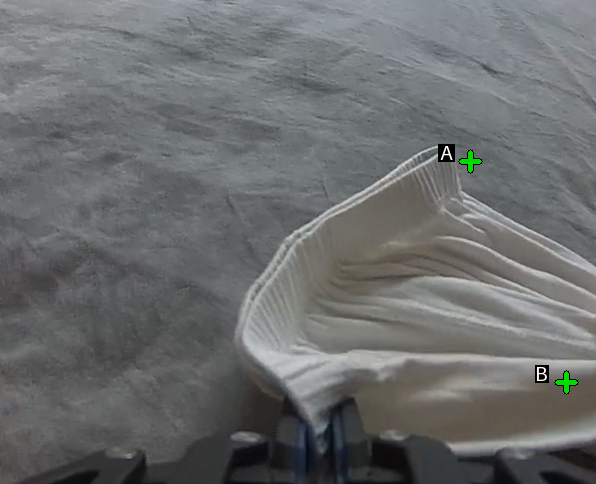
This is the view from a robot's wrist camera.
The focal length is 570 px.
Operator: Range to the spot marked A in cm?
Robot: Roughly 33.9 cm.
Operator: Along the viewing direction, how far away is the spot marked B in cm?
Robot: Around 19.1 cm.
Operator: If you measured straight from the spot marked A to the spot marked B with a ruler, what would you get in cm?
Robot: I'd say 18.0 cm.
